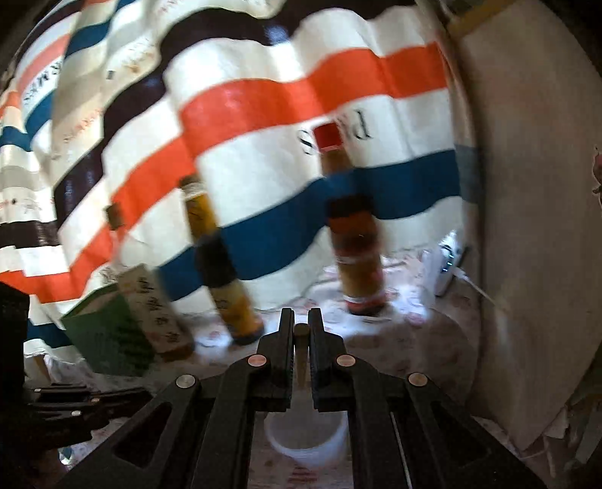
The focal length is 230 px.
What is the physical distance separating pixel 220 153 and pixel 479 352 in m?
0.426

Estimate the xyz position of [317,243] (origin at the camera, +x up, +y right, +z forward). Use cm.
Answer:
(0.1, 2.1, 28.7)

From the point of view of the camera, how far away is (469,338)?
0.783 ft

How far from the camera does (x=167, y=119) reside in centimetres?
24.2

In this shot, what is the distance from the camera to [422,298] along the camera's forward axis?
28.7cm

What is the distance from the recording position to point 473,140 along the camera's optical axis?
18.1cm

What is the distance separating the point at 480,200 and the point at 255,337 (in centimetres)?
34.9

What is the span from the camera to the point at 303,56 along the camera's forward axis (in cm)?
22.8

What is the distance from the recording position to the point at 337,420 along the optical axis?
0.201 m

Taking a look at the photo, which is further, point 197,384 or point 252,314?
point 252,314

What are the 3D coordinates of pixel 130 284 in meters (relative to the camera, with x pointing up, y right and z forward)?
(-0.053, -0.239, 0.259)

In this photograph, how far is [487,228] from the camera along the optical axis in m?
0.215

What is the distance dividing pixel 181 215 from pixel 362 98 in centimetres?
27.0

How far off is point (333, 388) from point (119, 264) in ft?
1.081

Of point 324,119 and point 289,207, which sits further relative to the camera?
point 324,119

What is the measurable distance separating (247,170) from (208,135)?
0.055m

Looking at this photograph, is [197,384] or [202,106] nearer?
[197,384]

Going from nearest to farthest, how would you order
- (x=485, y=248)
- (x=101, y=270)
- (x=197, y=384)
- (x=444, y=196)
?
(x=197, y=384) < (x=485, y=248) < (x=444, y=196) < (x=101, y=270)

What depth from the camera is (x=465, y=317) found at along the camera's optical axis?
0.244 meters

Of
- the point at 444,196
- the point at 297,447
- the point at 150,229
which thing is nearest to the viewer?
the point at 297,447

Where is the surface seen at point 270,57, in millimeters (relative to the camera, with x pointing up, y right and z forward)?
(245, -39, 229)

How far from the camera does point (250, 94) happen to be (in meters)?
0.204

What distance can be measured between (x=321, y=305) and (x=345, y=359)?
29.0 centimetres
